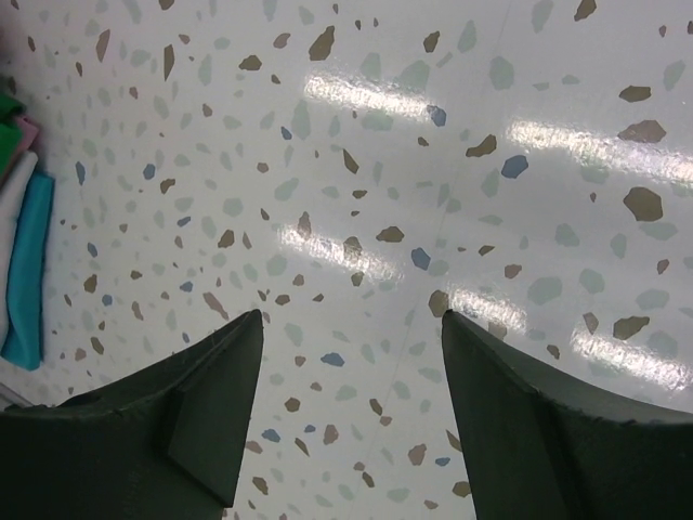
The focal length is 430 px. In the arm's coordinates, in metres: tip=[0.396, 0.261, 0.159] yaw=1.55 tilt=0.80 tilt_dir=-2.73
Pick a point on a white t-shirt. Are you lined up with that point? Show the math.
White t-shirt: pixel (15, 190)
Where the gripper would land if it went straight down: (440, 260)
Error right in the image ≈ -0.393 m
Error up in the image ≈ 0.048 m
Image right, in the arm's axes = (cos(yaw), sin(yaw)) = (cos(1.55), sin(1.55)) = (0.021, 1.000)
Image up, in the arm's axes = (-sin(yaw), cos(yaw)) = (-1.000, 0.021)
Move = error right × image right + error up × image up = -0.393 × (0.021, 1.000) + 0.048 × (-1.000, 0.021) = (-0.056, -0.392) m
Goal = tip + move = (0.396, 0.261) + (-0.056, -0.392) = (0.340, -0.131) m
Length of the move = √((-0.056)² + (-0.392)²) = 0.396 m
Lined up (within 0.02 m)? 0.396 ≥ 0.02, so no
